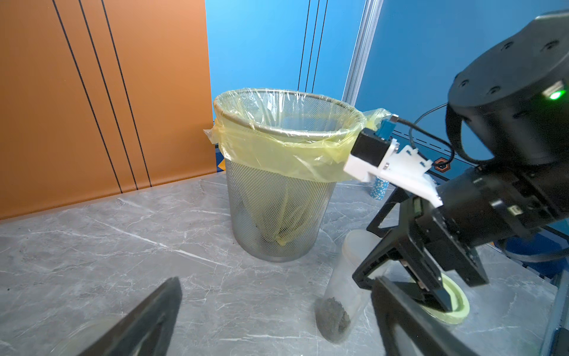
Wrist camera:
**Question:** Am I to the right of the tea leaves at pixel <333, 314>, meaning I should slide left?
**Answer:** no

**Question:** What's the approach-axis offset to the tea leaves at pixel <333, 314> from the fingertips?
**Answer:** 11.0 centimeters

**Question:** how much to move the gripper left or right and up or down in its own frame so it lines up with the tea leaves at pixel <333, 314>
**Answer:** right: 7.9 centimeters and down: 21.1 centimeters

